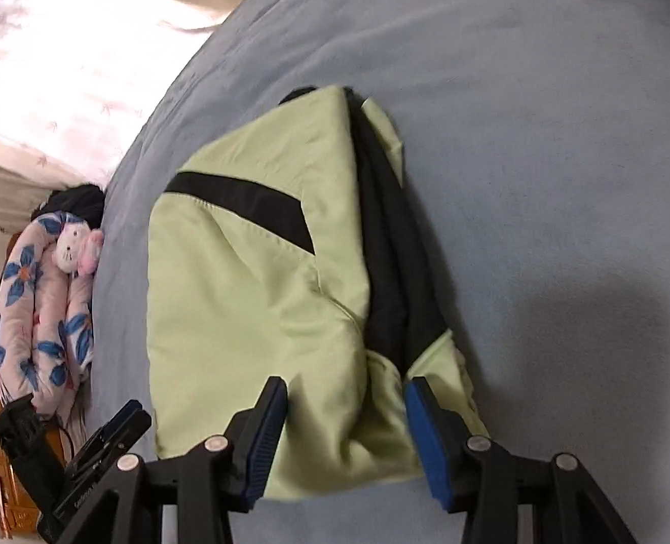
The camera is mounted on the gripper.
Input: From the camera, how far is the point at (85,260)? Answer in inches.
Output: 30.8 inches.
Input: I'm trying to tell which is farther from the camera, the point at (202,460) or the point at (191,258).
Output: The point at (191,258).
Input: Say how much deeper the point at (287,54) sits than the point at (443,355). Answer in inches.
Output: 8.4 inches.
